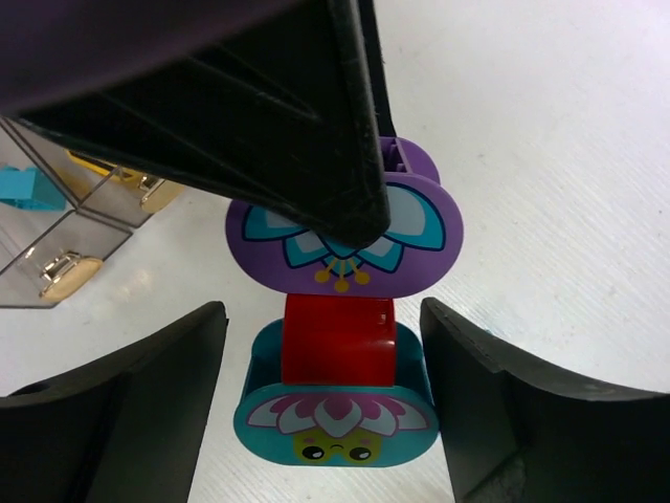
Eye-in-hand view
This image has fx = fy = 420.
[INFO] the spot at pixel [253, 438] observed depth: 10.9cm
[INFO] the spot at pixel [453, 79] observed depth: 30.4cm
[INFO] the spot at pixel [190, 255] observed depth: 29.1cm
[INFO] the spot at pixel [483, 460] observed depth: 8.7cm
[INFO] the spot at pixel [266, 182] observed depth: 8.0cm
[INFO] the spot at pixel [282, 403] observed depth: 10.4cm
